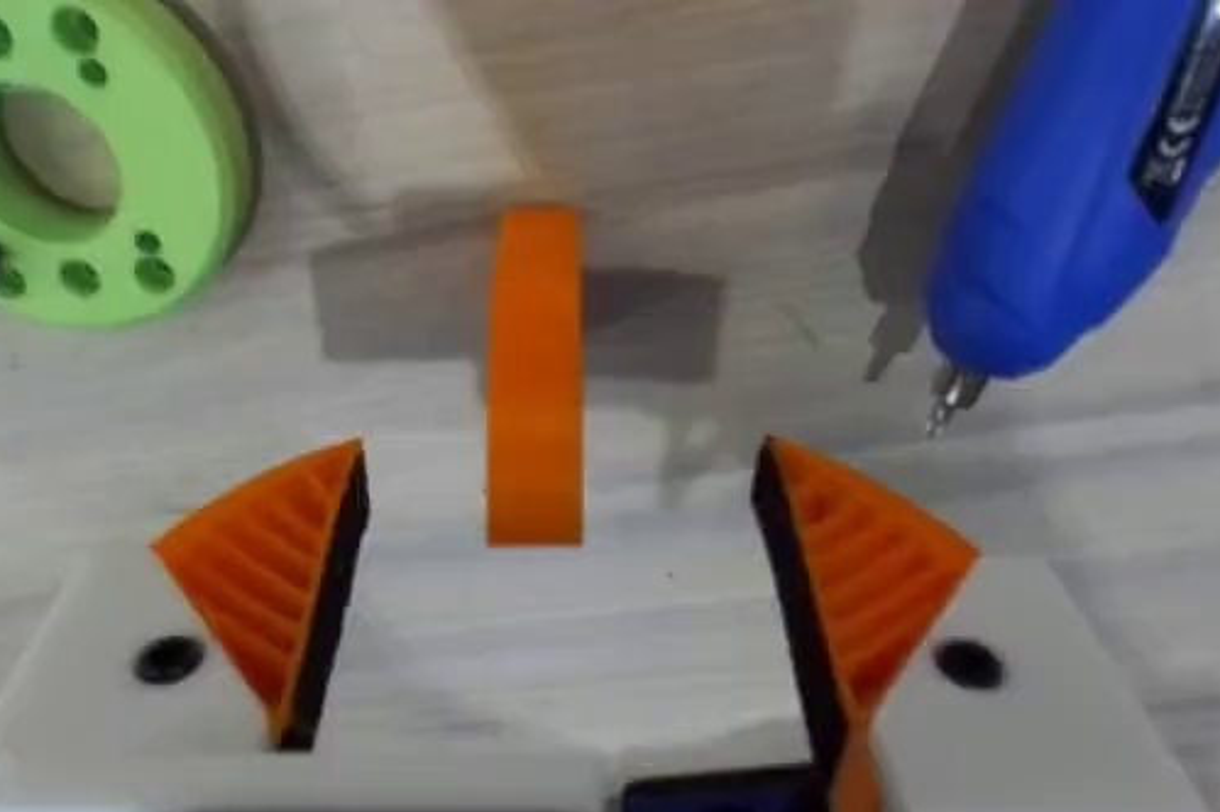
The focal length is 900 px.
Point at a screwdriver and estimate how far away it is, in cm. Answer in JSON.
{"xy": [1147, 74], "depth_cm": 17.0}
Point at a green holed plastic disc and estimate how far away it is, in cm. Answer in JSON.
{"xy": [81, 267], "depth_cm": 22.8}
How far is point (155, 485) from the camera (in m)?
0.285
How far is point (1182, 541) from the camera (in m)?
0.289
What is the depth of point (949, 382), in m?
0.226
